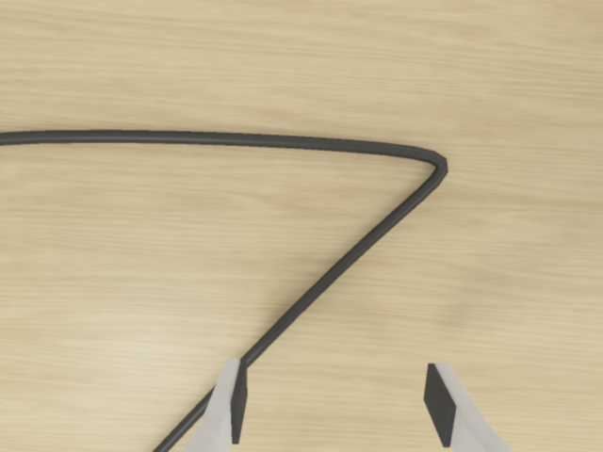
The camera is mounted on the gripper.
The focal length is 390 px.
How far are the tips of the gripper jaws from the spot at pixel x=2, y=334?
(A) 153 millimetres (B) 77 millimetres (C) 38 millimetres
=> A
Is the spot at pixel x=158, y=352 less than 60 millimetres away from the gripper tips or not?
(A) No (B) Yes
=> A
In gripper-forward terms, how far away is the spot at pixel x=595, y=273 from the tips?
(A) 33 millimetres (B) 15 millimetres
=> A
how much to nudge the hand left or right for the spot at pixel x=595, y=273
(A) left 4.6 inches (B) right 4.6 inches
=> B
